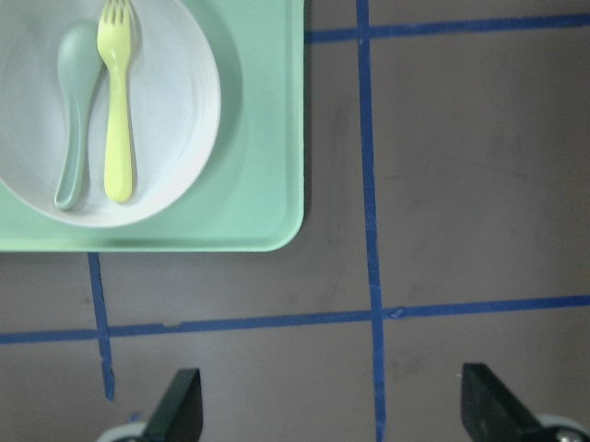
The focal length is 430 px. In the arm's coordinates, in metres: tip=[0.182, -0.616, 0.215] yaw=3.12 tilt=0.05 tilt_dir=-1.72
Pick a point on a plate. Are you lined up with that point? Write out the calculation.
Plate: at (175, 100)
Spot straight below the gripper: (311, 274)
Gap right in the image ~ -0.109 m
Gap up in the image ~ 0.150 m
Image right, in the arm's axes = (cos(yaw), sin(yaw)) = (cos(3.12), sin(3.12)) = (-1.000, 0.022)
Image up, in the arm's axes = (-sin(yaw), cos(yaw)) = (-0.022, -1.000)
Move = gap right * image right + gap up * image up = -0.109 * (-1.000, 0.022) + 0.150 * (-0.022, -1.000) = (0.106, -0.152) m
Goal = tip + move = (0.182, -0.616) + (0.106, -0.152) = (0.288, -0.768) m
Length of the move = sqrt(0.106**2 + (-0.152)**2) = 0.185 m
Lined up (within 0.02 m)? 0.185 >= 0.02, so no
